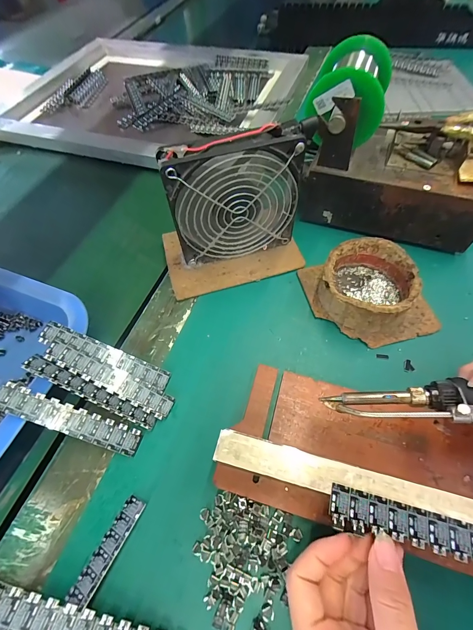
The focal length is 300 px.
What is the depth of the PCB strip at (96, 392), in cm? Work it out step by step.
Opposite edges: (26, 360), (154, 424)
Real size ≈ 11.3 cm
Apparent size = sqrt((154 - 26)^2 + (424 - 360)^2) = 143 px
Depth = focal length * real size / apparent size = 300 * 11.3 / 143 = 23.7 cm
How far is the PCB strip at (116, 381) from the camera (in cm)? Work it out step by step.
Opposite edges: (49, 345), (170, 410)
Real size ≈ 11.2 cm
Apparent size = sqrt((170 - 49)^2 + (410 - 345)^2) = 137 px
Depth = focal length * real size / apparent size = 300 * 11.2 / 137 = 24.5 cm
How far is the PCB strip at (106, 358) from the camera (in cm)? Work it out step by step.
Opposite edges: (43, 329), (168, 383)
Real size ≈ 11.5 cm
Apparent size = sqrt((168 - 43)^2 + (383 - 329)^2) = 136 px
Depth = focal length * real size / apparent size = 300 * 11.5 / 136 = 25.4 cm
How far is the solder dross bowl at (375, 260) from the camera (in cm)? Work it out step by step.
Opposite edges: (321, 279), (421, 279)
Real size ≈ 9.4 cm
Apparent size = 421 - 321 = 100 px
Depth = focal length * real size / apparent size = 300 * 9.4 / 100 = 28.2 cm
